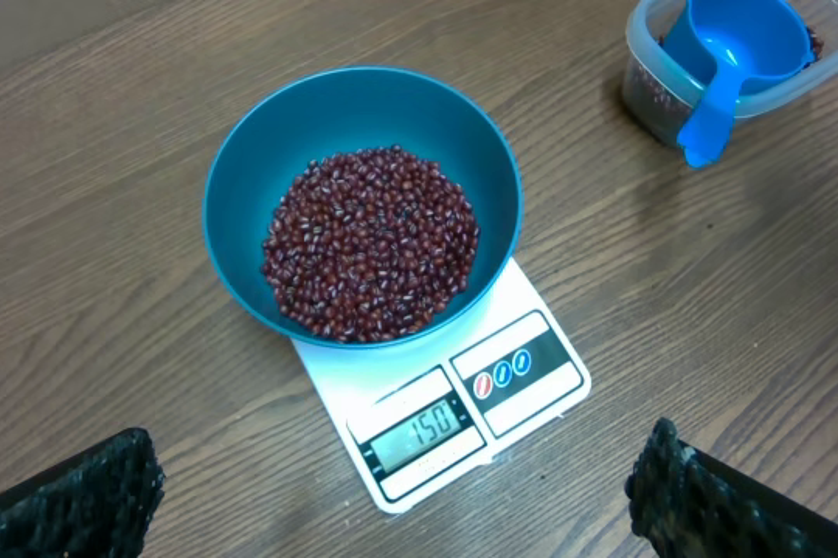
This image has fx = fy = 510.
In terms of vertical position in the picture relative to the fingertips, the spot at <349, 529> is further down.
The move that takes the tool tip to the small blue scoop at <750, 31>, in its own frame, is 0.255 m to the right, 0.075 m up and 0.343 m forward.
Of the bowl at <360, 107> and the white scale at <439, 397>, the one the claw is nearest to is the white scale.
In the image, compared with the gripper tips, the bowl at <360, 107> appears higher.
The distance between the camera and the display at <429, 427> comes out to 0.303 m.
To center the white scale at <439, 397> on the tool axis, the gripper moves 0.021 m to the right and 0.128 m down.
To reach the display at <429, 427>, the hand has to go right.
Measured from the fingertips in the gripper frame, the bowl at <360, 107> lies 0.028 m to the left, 0.030 m up and 0.259 m forward.
